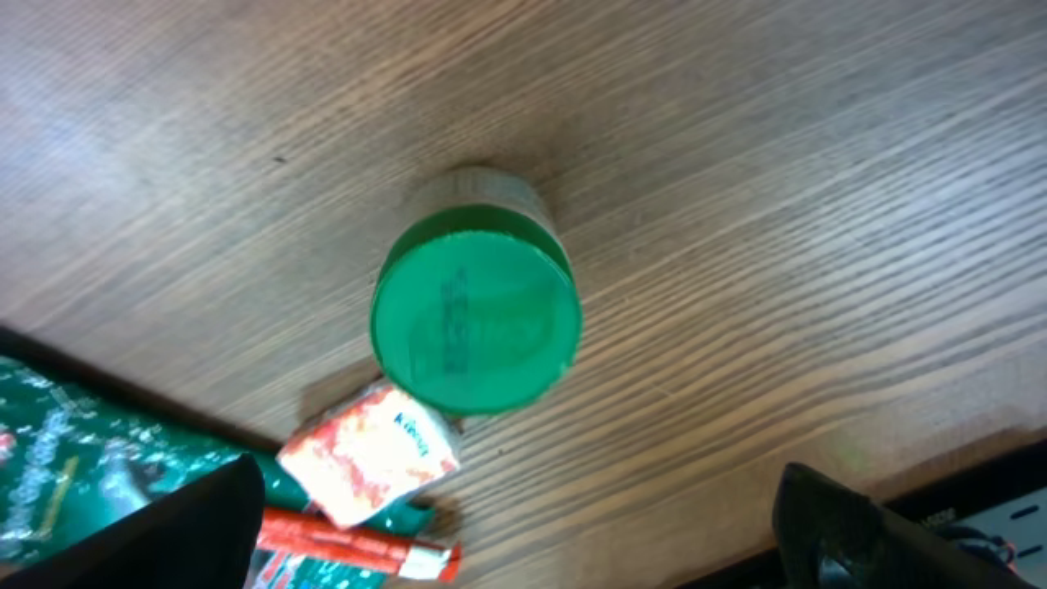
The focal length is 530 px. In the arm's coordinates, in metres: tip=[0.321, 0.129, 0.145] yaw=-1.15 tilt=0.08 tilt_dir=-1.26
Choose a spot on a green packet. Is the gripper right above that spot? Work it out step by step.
Green packet: pixel (95, 457)
Spot straight below the gripper: (500, 307)
Offset right in the image ≈ -0.198 m
Offset up in the image ≈ -0.113 m
Image right, in the arm's axes = (cos(yaw), sin(yaw)) = (cos(-1.15), sin(-1.15)) = (0.408, -0.913)
Image up, in the arm's axes = (-sin(yaw), cos(yaw)) = (0.913, 0.408)
Move = offset right * image right + offset up * image up = -0.198 * (0.408, -0.913) + (-0.113) * (0.913, 0.408) = (-0.184, 0.135) m
Target = tip + move = (0.321, 0.129) + (-0.184, 0.135) = (0.137, 0.264) m
Distance to move = sqrt((-0.184)^2 + 0.135^2) = 0.228 m
Lined up (within 0.02 m)? 0.228 >= 0.02, so no
